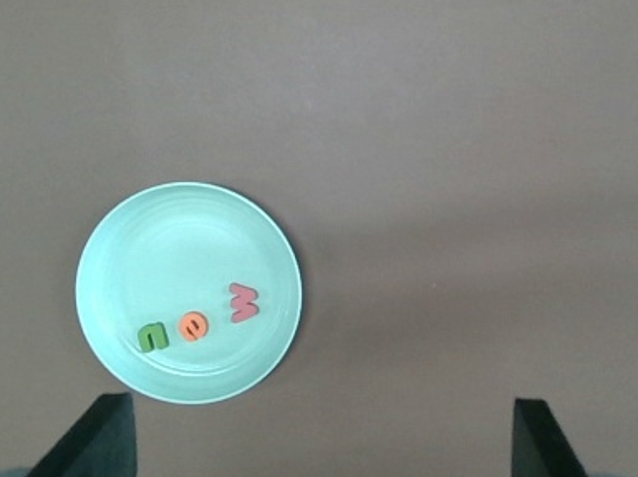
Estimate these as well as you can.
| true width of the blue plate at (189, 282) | 19.9 cm |
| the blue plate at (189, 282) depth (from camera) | 58.4 cm |
